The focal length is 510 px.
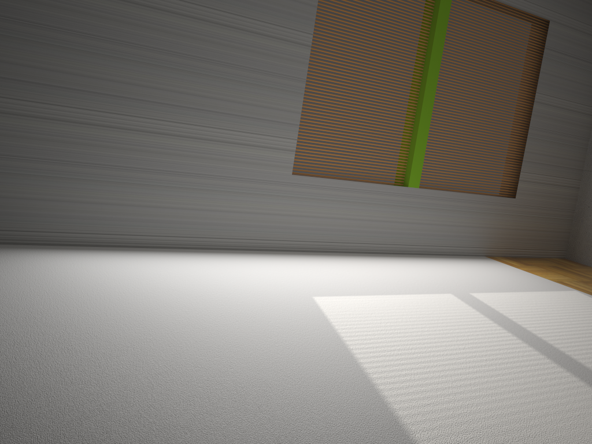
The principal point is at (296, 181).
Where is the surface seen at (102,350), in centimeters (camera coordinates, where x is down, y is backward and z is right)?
(71, -215, -81)

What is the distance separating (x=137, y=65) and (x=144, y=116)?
1.19 ft

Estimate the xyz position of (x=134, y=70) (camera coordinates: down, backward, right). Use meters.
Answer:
(-0.78, -3.60, -1.13)

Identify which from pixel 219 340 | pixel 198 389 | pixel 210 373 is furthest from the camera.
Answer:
pixel 219 340

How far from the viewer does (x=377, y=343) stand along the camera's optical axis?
2679 mm

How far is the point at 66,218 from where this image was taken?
3.55 m

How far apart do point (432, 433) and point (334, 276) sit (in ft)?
6.50

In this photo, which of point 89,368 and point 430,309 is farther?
point 430,309

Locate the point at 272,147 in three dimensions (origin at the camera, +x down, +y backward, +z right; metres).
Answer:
(-0.27, -4.18, -0.19)

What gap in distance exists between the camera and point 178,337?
2.39m

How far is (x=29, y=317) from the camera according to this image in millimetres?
2355

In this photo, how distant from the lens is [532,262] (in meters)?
5.64

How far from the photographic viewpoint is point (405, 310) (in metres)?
3.30

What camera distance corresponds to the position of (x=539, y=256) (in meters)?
5.98

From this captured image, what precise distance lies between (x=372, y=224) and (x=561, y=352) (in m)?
2.09

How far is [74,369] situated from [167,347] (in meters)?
0.41

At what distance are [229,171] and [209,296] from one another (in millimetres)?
1284

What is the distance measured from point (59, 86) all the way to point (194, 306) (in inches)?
69.5

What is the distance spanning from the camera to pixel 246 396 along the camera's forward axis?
1.96 m

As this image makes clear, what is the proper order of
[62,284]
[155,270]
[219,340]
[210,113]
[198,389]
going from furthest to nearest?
1. [210,113]
2. [155,270]
3. [62,284]
4. [219,340]
5. [198,389]

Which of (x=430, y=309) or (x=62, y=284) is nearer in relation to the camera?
(x=62, y=284)

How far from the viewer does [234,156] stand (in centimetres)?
404

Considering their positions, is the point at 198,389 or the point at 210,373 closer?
the point at 198,389
